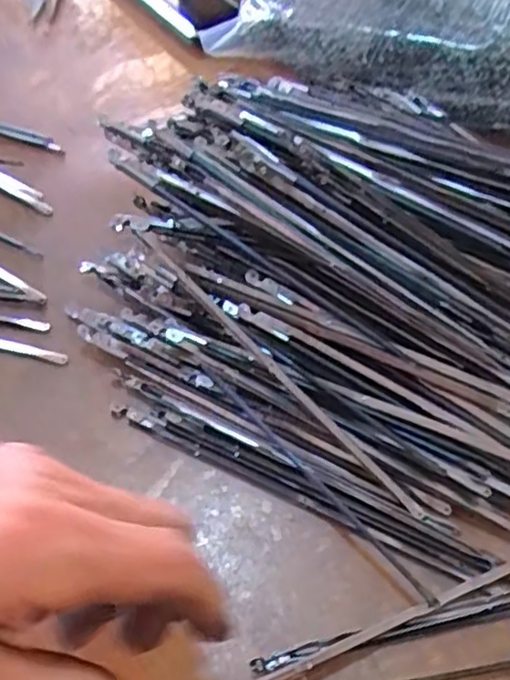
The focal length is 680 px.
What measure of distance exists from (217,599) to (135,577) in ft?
0.12

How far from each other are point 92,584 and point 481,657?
6.79 inches

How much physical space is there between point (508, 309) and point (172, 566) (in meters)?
0.20

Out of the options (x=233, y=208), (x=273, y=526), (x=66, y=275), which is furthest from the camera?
(x=66, y=275)

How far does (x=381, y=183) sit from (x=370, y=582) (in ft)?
0.59

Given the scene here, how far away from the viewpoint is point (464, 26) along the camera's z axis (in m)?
0.42

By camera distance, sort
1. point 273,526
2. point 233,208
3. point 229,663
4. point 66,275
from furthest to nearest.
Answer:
1. point 66,275
2. point 233,208
3. point 273,526
4. point 229,663

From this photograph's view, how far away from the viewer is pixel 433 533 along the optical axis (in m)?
0.29

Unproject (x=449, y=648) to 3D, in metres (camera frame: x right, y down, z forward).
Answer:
(0.078, 0.124, 0.261)

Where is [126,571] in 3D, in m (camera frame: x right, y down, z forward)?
(-0.034, 0.060, 0.173)

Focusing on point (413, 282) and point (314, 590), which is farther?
point (413, 282)

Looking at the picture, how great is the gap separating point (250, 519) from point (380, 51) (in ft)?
1.01

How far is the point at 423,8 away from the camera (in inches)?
17.29

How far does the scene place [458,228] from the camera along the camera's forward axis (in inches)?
12.35

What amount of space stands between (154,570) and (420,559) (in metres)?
0.15

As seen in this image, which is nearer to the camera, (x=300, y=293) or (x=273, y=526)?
(x=273, y=526)

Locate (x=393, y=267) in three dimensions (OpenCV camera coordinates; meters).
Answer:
(0.062, -0.032, 0.307)

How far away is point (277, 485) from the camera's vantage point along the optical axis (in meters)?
0.30

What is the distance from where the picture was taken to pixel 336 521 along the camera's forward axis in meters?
0.29

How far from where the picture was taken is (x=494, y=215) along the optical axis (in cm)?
31.2

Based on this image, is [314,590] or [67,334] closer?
[314,590]

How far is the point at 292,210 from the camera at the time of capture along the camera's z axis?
314 millimetres

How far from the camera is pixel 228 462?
30.6cm
